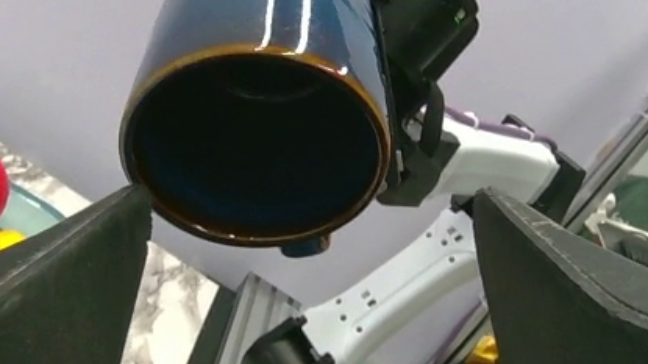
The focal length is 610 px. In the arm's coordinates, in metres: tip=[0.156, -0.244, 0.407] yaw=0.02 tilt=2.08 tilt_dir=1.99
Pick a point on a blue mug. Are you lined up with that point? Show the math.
Blue mug: at (253, 86)
Spot straight below the gripper: (310, 201)
Error right in the picture ≈ -0.027 m
Error up in the picture ≈ 0.044 m
Picture right, in the arm's axes = (cos(yaw), sin(yaw)) = (cos(0.02), sin(0.02)) = (1.000, 0.020)
Picture up, in the arm's axes = (-sin(yaw), cos(yaw)) = (-0.020, 1.000)
Move = error right · picture right + error up · picture up = -0.027 · (1.000, 0.020) + 0.044 · (-0.020, 1.000) = (-0.028, 0.043) m
Goal = tip + move = (0.156, -0.244) + (-0.028, 0.043) = (0.128, -0.201) m
Length of the move = √((-0.028)² + 0.043²) = 0.051 m
Lined up (within 0.02 m)? 0.051 ≥ 0.02, so no
